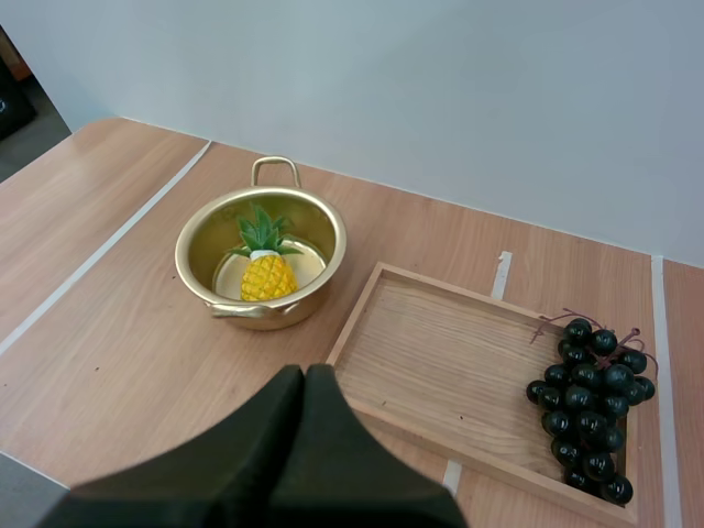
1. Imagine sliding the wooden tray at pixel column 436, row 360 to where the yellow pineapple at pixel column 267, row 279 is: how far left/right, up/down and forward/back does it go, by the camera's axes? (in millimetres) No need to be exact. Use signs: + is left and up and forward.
(+167, +80, +3)
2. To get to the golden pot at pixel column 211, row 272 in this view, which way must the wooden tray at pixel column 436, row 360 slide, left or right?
left
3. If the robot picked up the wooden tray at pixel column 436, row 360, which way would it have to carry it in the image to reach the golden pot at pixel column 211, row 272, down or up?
up
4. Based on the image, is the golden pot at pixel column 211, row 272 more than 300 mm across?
No.
